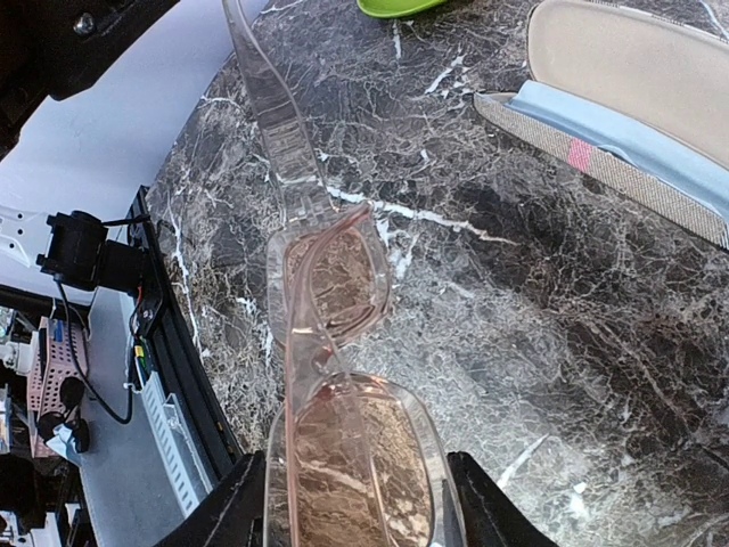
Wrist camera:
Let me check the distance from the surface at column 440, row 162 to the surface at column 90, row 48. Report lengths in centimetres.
19.7

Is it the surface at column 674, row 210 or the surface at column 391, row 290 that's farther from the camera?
surface at column 391, row 290

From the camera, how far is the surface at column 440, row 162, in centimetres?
23.1

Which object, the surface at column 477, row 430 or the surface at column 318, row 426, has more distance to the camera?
surface at column 477, row 430

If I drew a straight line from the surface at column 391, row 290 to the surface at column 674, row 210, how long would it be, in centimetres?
16.0

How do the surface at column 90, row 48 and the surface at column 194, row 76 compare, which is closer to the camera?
surface at column 90, row 48

